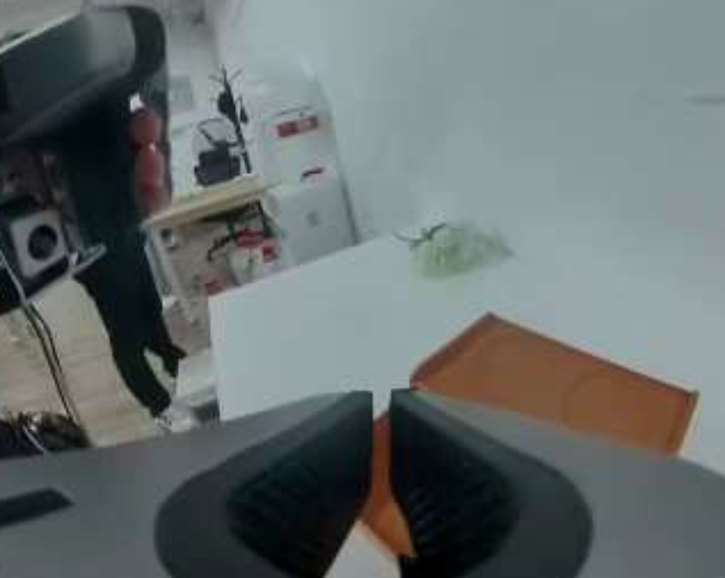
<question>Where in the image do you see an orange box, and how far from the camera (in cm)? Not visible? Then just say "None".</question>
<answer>(x=561, y=382), 30 centimetres</answer>
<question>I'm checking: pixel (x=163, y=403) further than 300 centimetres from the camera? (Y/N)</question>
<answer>N</answer>
